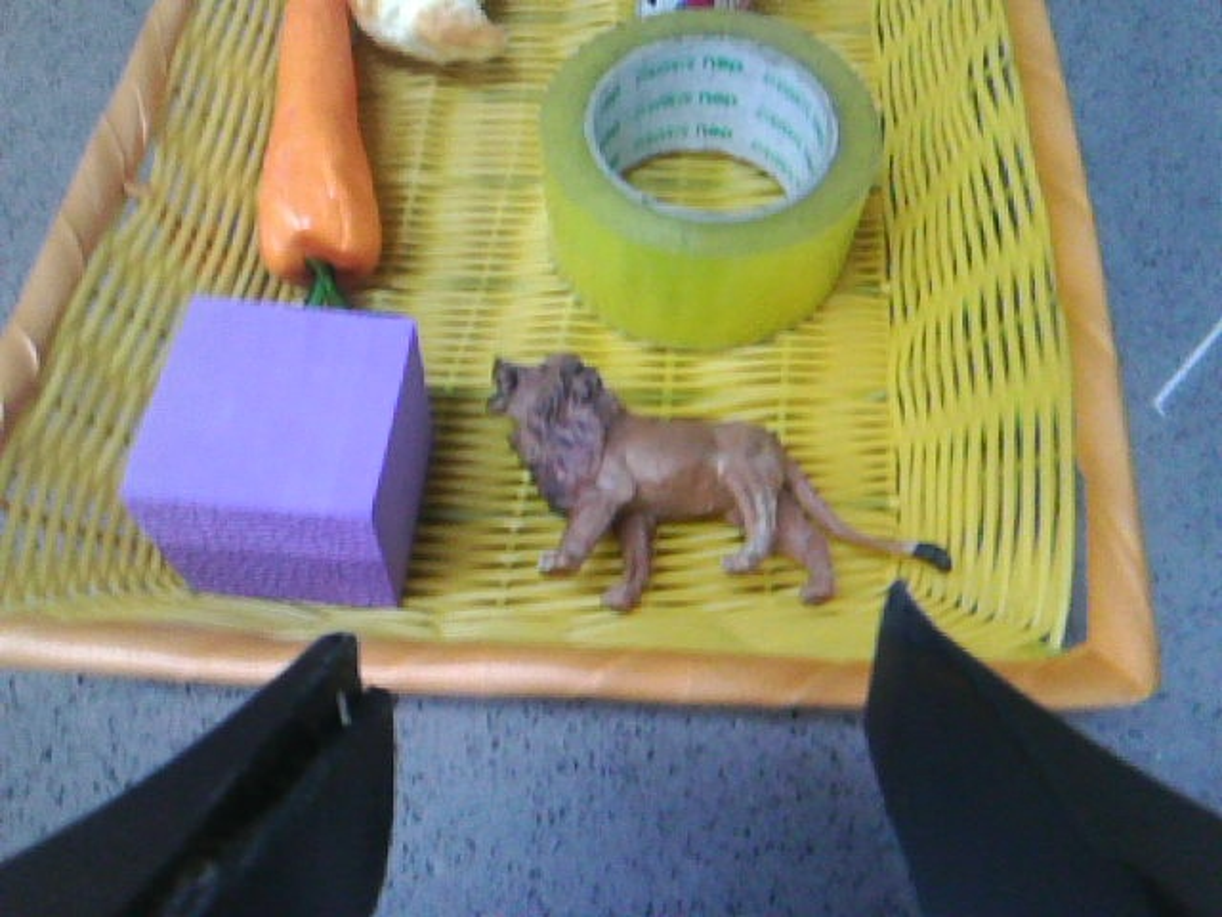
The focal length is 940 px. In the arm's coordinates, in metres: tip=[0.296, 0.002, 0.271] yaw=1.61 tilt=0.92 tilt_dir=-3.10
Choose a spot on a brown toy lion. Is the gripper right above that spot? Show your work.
Brown toy lion: at (608, 467)
Going straight down, the gripper lands at: (637, 874)
Gap right in the picture ≈ -0.005 m
Gap up in the picture ≈ 0.097 m
Picture right, in the arm's axes = (cos(yaw), sin(yaw)) = (cos(1.61), sin(1.61)) = (-0.039, 0.999)
Picture up, in the arm's axes = (-sin(yaw), cos(yaw)) = (-0.999, -0.039)
Move = gap right · picture right + gap up · picture up = -0.005 · (-0.039, 0.999) + 0.097 · (-0.999, -0.039) = (-0.097, -0.009) m
Target = tip + move = (0.296, 0.002) + (-0.097, -0.009) = (0.199, -0.007) m
Distance to move = √((-0.097)² + (-0.009)²) = 0.097 m
Lined up (within 0.02 m)? 0.097 ≥ 0.02, so no
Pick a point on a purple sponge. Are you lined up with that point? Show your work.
Purple sponge: at (273, 482)
Going straight down, the gripper lands at: (637, 874)
Gap right in the picture ≈ -0.084 m
Gap up in the picture ≈ 0.077 m
Picture right, in the arm's axes = (cos(yaw), sin(yaw)) = (cos(1.61), sin(1.61)) = (-0.039, 0.999)
Picture up, in the arm's axes = (-sin(yaw), cos(yaw)) = (-0.999, -0.039)
Move = gap right · picture right + gap up · picture up = -0.084 · (-0.039, 0.999) + 0.077 · (-0.999, -0.039) = (-0.074, -0.087) m
Target = tip + move = (0.296, 0.002) + (-0.074, -0.087) = (0.222, -0.085) m
Distance to move = √((-0.074)² + (-0.087)²) = 0.114 m
Lined up (within 0.02 m)? 0.114 ≥ 0.02, so no
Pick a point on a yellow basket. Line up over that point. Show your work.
Yellow basket: at (944, 396)
Going straight down, the gripper lands at: (637, 874)
Gap right in the picture ≈ 0.099 m
Gap up in the picture ≈ 0.129 m
Picture right, in the arm's axes = (cos(yaw), sin(yaw)) = (cos(1.61), sin(1.61)) = (-0.039, 0.999)
Picture up, in the arm's axes = (-sin(yaw), cos(yaw)) = (-0.999, -0.039)
Move = gap right · picture right + gap up · picture up = 0.099 · (-0.039, 0.999) + 0.129 · (-0.999, -0.039) = (-0.133, 0.094) m
Target = tip + move = (0.296, 0.002) + (-0.133, 0.094) = (0.163, 0.096) m
Distance to move = √((-0.133)² + 0.094²) = 0.163 m
Lined up already (within 0.02 m)? 0.163 ≥ 0.02, so no
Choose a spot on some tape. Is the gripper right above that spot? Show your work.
Tape: at (701, 81)
Going straight down, the gripper lands at: (637, 874)
Gap right in the picture ≈ 0.031 m
Gap up in the picture ≈ 0.254 m
Picture right, in the arm's axes = (cos(yaw), sin(yaw)) = (cos(1.61), sin(1.61)) = (-0.039, 0.999)
Picture up, in the arm's axes = (-sin(yaw), cos(yaw)) = (-0.999, -0.039)
Move = gap right · picture right + gap up · picture up = 0.031 · (-0.039, 0.999) + 0.254 · (-0.999, -0.039) = (-0.255, 0.021) m
Target = tip + move = (0.296, 0.002) + (-0.255, 0.021) = (0.041, 0.023) m
Distance to move = √((-0.255)² + 0.021²) = 0.256 m
Lined up (within 0.02 m)? 0.256 ≥ 0.02, so no
